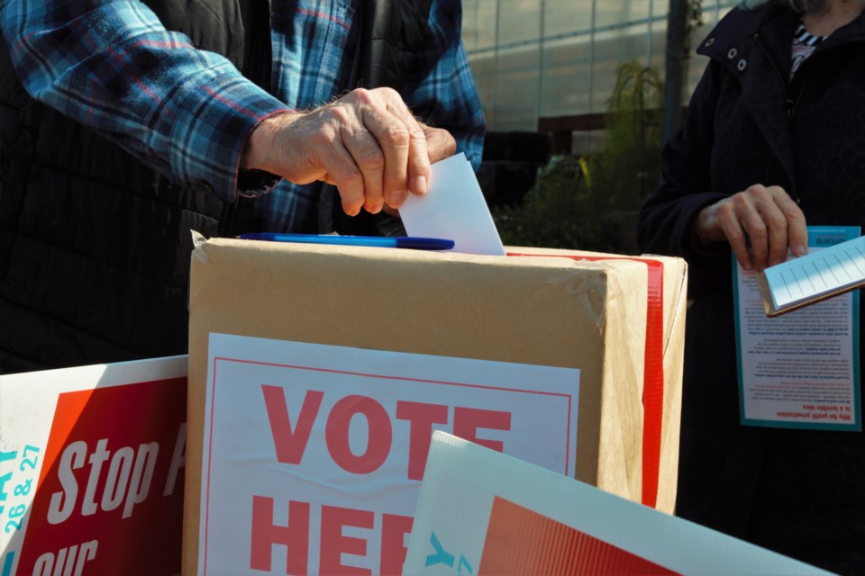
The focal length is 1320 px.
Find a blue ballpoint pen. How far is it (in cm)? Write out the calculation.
Position in the image: (353, 239)
Endpoints: (238, 236), (452, 243)
Apparent span = √((452 - 238)² + (243 - 236)²) = 214 px
Physical span ≈ 14.6 cm
Depth = focal length · physical span / apparent span = 1320 · 14.6 / 214 = 90.1 cm
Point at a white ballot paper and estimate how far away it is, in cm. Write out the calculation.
Position in the image: (453, 210)
Endpoints: (430, 180), (495, 255)
Apparent span = √((495 - 430)² + (255 - 180)²) = 99 px
Physical span ≈ 6.8 cm
Depth = focal length · physical span / apparent span = 1320 · 6.8 / 99 = 90.7 cm
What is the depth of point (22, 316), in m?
1.201
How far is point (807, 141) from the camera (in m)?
1.306
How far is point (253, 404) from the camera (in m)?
0.847
